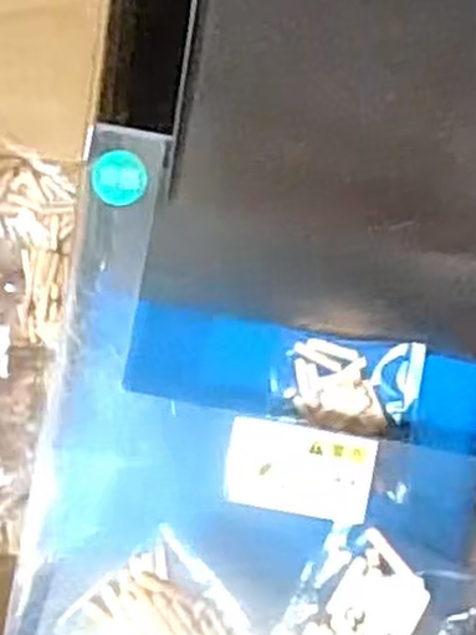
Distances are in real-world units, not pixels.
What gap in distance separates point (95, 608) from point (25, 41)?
20.53 inches

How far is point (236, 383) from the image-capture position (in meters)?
0.56

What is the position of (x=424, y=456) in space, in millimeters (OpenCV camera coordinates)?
(109, 82, 559)

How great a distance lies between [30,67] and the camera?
81.1cm

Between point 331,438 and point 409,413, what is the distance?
0.12 metres

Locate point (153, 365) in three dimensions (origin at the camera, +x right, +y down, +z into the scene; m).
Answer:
(-0.050, 0.029, 0.562)

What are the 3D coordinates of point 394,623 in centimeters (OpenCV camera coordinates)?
(7.4, 14.3, 43.8)

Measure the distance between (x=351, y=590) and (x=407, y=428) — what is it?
142 millimetres

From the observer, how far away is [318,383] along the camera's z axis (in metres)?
0.56

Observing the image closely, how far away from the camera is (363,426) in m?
0.56

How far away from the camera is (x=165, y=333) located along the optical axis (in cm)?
56.7

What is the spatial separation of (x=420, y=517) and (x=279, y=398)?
4.34 inches

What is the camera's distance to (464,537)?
1.843 feet

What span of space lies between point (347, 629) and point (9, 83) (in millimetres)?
555

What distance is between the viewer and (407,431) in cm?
56.2

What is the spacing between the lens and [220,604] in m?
0.44

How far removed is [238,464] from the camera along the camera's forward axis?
451mm
